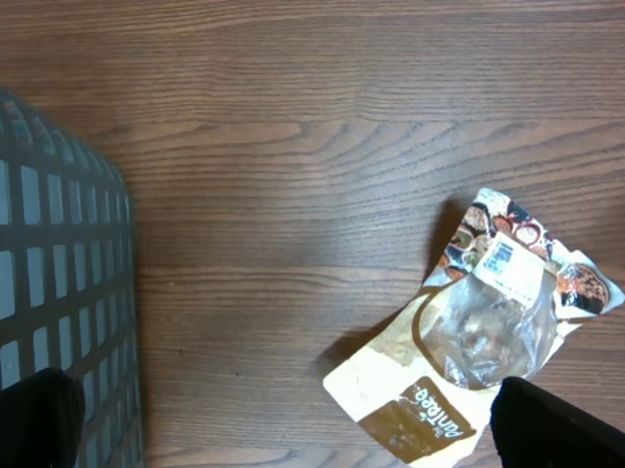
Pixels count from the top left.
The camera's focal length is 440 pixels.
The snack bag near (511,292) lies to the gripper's right.
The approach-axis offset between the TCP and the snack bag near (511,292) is 204 millimeters.
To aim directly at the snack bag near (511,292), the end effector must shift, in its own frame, down.
